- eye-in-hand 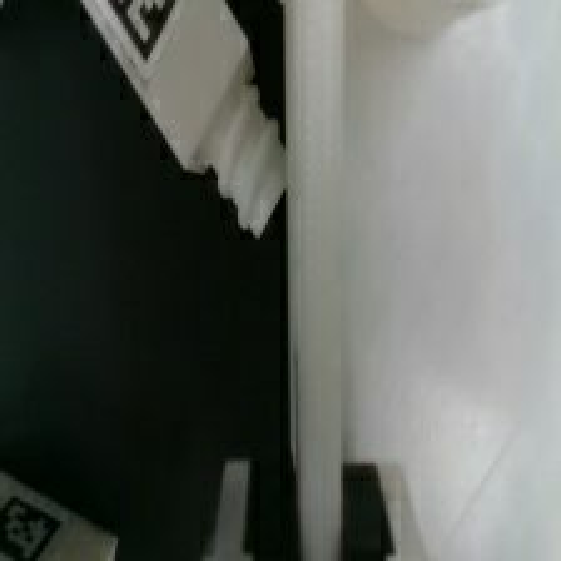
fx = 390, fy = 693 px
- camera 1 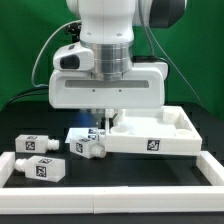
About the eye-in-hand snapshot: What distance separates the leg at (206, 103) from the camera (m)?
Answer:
0.126
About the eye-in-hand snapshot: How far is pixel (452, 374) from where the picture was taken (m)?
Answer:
0.137
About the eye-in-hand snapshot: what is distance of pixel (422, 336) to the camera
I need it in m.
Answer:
0.135
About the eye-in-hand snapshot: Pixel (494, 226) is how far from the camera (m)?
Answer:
0.133
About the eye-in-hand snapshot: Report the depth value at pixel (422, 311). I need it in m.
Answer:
0.134
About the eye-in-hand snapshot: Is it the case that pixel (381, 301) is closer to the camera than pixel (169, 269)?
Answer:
Yes.
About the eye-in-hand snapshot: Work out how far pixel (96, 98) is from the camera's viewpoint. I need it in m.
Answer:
0.153
